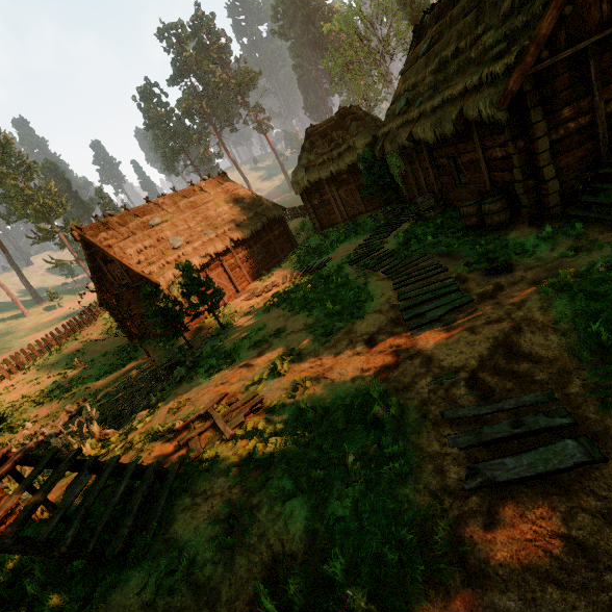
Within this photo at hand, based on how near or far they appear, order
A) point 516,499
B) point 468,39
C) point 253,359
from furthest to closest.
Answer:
point 468,39, point 253,359, point 516,499

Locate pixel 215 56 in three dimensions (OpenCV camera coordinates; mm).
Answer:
(-16893, -47091, 63379)

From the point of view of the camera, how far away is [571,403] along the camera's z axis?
401cm

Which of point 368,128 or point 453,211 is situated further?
point 368,128

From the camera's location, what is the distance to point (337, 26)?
169ft

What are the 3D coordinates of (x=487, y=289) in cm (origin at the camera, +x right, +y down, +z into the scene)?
(408, -37, 735)

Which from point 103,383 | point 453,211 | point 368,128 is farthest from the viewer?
point 368,128

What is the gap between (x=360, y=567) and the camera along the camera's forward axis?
3.35 metres

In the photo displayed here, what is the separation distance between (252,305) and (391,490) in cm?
1392

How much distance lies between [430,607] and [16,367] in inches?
1274

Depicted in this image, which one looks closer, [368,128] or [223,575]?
[223,575]

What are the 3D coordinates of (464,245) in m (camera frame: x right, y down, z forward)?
(4.89, -1.87, 10.09)

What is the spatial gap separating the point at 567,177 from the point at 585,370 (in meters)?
7.17

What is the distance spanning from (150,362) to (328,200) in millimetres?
15204

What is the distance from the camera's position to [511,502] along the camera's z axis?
3431 millimetres

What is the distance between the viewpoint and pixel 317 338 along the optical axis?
9151mm

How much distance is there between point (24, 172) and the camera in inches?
2368

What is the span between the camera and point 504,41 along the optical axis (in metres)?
8.83

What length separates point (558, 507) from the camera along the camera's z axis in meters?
3.19

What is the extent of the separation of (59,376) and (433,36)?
92.8 feet

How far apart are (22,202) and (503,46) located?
237ft

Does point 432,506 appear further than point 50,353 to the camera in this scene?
No

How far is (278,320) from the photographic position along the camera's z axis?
41.0 feet
